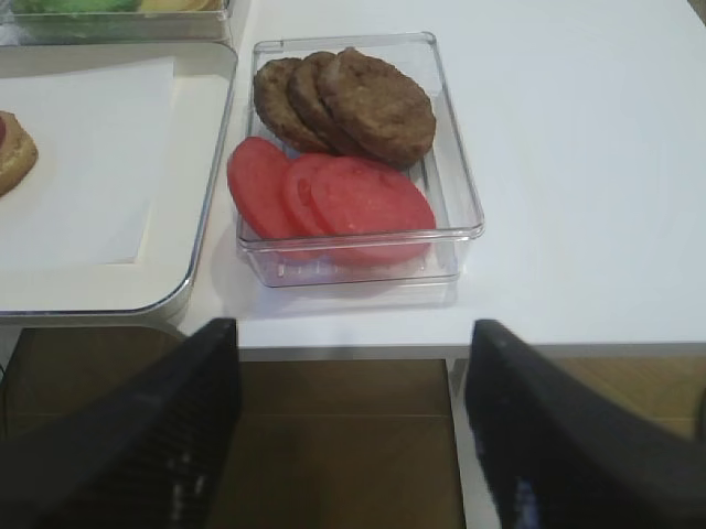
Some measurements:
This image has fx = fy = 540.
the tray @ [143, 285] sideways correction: 4.9 inches to the left.
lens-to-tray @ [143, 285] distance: 12.7 inches.
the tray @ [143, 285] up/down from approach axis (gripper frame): 2.8 inches down.
